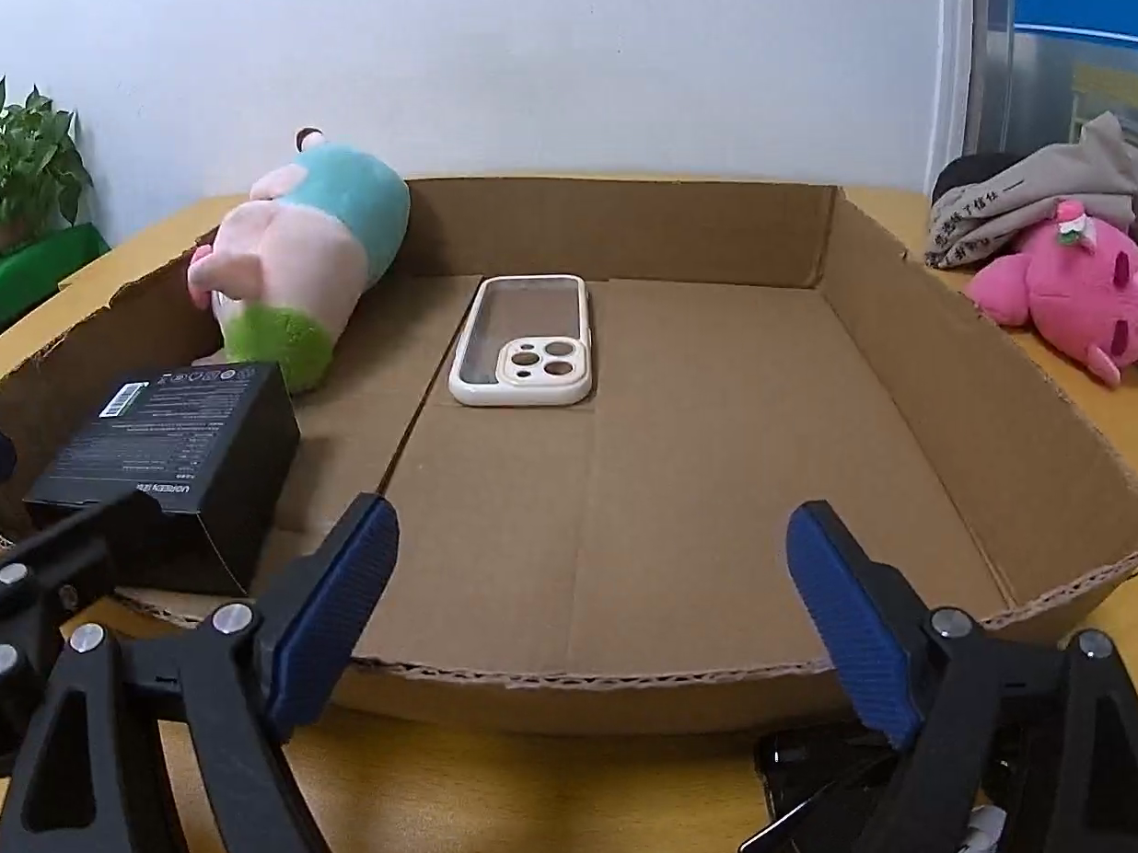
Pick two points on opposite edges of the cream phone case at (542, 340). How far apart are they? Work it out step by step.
Real span ~ 7.5 cm
Opposite edges: (458, 340), (589, 340)
Span in pixels = 589 - 458 = 131 px
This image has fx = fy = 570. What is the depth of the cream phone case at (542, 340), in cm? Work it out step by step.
Distance = focal length * real span / span in pixels = 570 * 7.5 / 131 = 32.6 cm
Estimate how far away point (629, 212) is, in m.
0.399
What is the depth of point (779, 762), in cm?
11.3
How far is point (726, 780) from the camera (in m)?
0.122
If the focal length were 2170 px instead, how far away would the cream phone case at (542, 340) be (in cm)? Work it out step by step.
Distance = focal length * real span / span in pixels = 2170 * 7.5 / 131 = 124.2 cm
